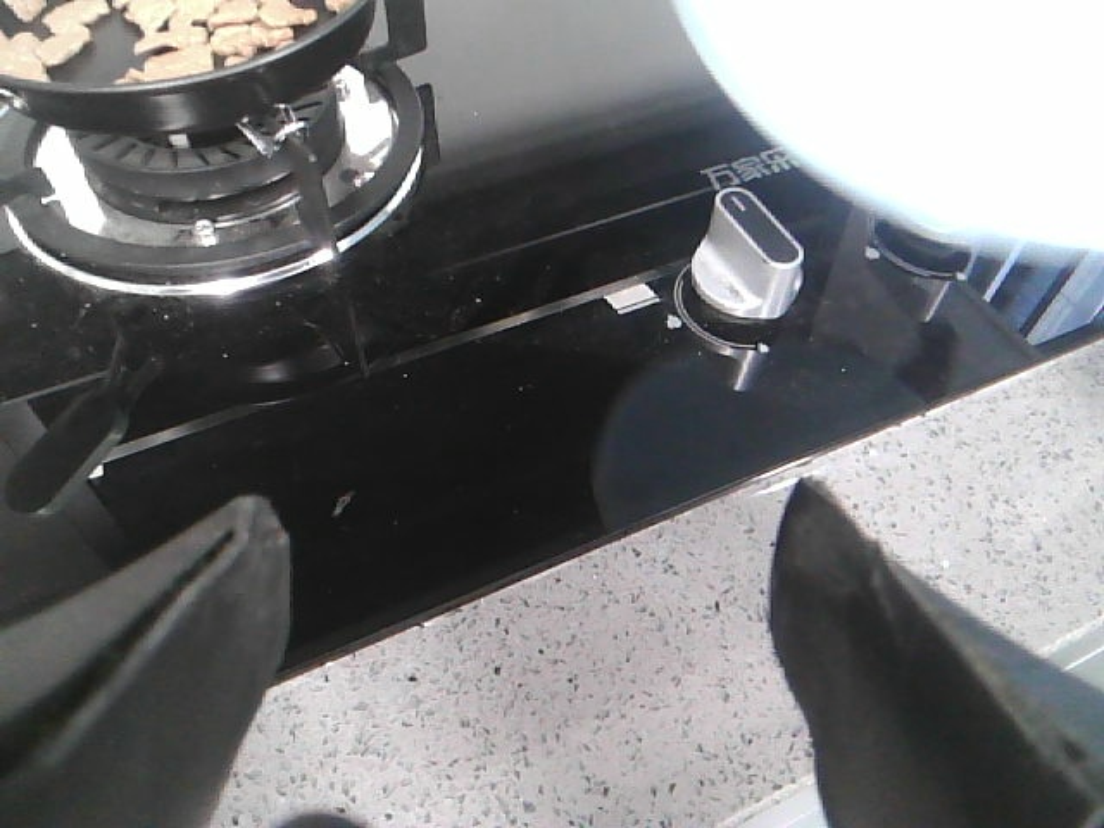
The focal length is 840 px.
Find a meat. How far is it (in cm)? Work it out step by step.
Position in the image: (56, 50)
Edge pixels: (41, 59), (88, 30)
Span in the image = √((88 - 41)² + (59 - 30)²) = 55 px
Actual span ≈ 2.2 cm
Distance = focal length · actual span / span in the image = 840 · 2.2 / 55 = 33.6 cm
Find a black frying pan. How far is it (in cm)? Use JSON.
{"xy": [81, 99], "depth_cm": 26.9}
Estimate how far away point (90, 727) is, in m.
0.067
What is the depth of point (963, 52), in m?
0.219
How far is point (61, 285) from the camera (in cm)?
33.3
